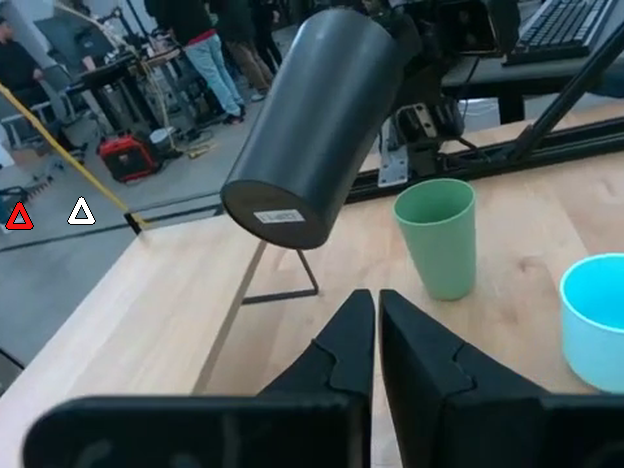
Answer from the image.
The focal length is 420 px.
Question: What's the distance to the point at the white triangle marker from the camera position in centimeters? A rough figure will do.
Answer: Approx. 382cm

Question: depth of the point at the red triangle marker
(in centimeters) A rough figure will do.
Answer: Approx. 425cm

